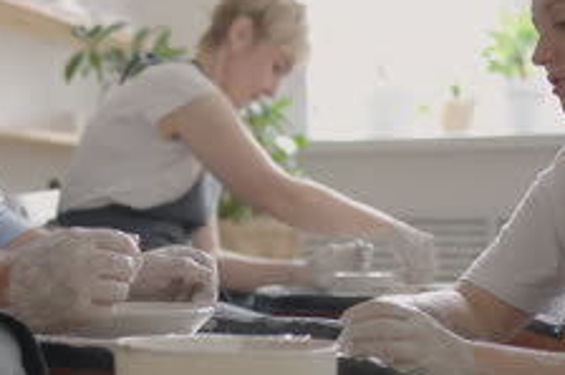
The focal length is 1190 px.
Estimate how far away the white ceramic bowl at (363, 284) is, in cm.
181.0
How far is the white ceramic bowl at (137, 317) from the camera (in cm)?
110.4
